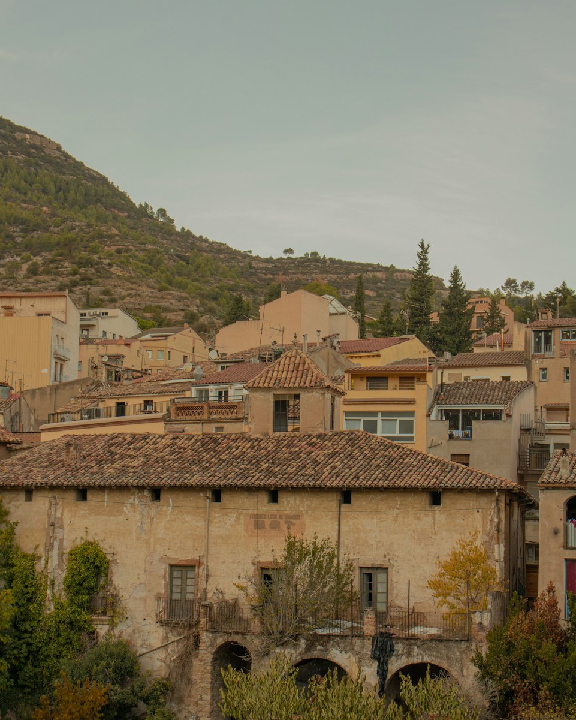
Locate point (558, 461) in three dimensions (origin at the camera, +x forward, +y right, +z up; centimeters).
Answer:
(3834, 905, -339)

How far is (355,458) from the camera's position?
133ft

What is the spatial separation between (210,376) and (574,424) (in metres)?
21.4

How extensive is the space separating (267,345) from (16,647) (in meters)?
34.3

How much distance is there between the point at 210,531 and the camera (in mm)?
40428

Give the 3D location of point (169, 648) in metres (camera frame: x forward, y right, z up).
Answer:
(39.73, -4.11, -9.99)

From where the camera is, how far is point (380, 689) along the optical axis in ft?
115

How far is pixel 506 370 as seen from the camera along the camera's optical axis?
68524 mm

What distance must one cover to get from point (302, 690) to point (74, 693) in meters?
8.95

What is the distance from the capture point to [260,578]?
3936 centimetres

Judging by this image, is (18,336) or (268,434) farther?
(18,336)

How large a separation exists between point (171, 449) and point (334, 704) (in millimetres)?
17690

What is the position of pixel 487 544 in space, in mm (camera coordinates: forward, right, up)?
(37246, 6488, -5982)

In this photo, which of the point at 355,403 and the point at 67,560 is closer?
the point at 67,560

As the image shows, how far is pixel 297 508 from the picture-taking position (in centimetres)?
3958

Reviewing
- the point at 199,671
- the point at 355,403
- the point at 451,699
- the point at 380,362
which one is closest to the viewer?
the point at 451,699

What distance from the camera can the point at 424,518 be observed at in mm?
38159

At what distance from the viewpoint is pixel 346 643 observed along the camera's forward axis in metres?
36.1

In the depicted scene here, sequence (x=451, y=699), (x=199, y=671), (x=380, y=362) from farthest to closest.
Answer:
1. (x=380, y=362)
2. (x=199, y=671)
3. (x=451, y=699)

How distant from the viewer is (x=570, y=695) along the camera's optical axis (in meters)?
31.3

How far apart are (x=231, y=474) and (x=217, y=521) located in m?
1.73

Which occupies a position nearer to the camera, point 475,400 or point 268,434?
point 268,434

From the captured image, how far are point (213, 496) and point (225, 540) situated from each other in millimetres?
1639
